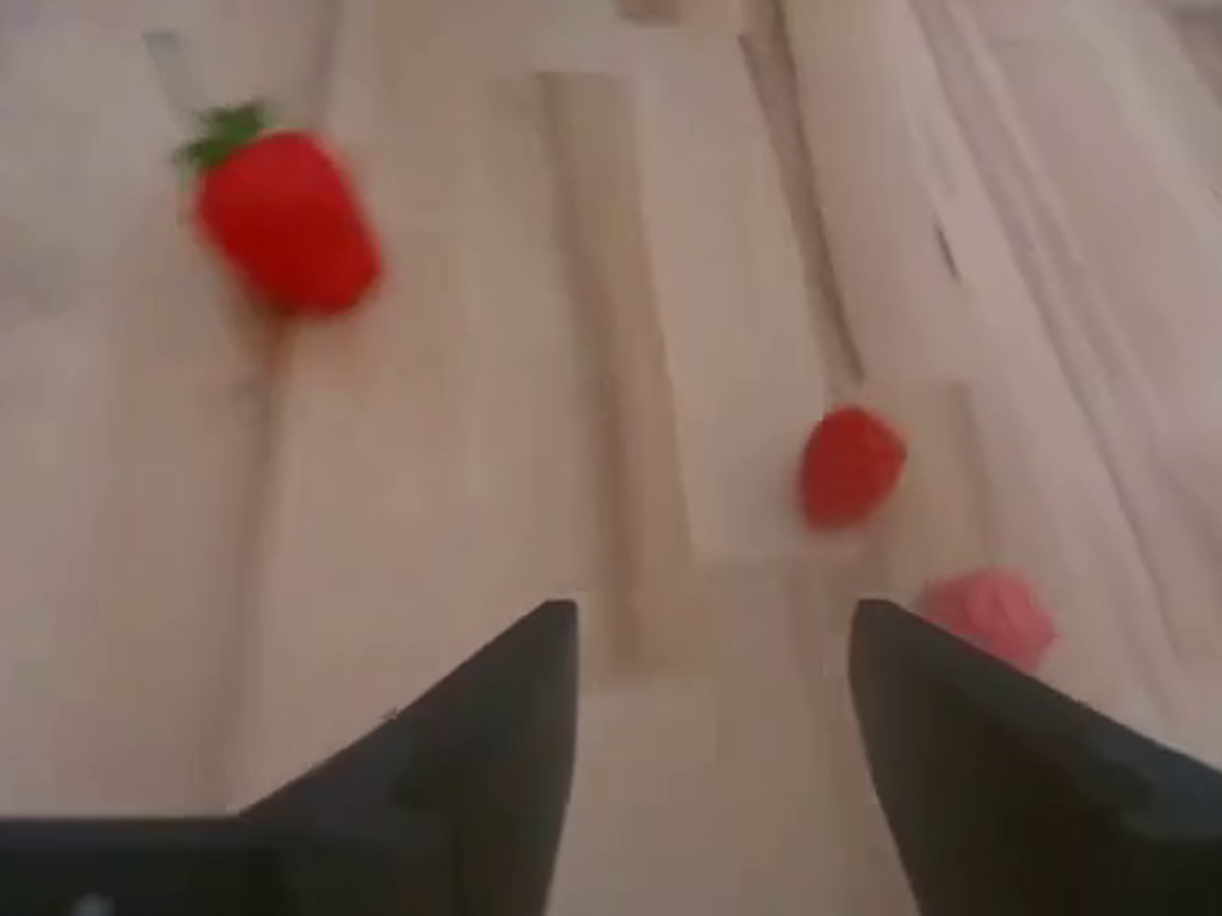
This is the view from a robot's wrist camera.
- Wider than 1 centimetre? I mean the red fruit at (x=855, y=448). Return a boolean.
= True
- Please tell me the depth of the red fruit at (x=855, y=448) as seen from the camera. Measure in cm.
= 19.2
